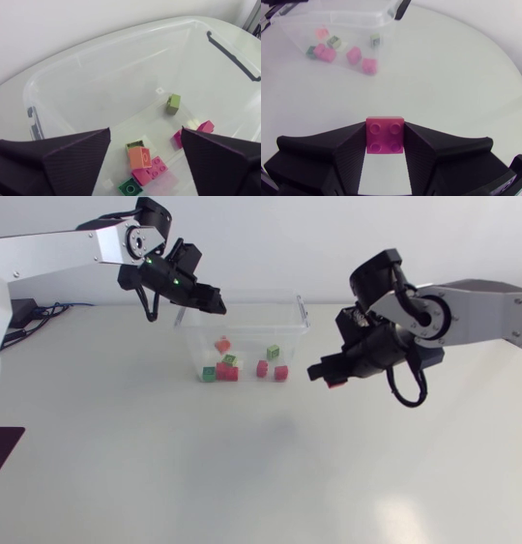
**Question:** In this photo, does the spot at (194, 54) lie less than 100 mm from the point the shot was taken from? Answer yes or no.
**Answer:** No

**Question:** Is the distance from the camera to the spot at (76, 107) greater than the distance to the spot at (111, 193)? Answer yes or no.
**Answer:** No

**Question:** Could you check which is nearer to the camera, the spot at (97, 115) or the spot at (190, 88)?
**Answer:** The spot at (97, 115)

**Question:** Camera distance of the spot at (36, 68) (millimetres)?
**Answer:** 373 mm

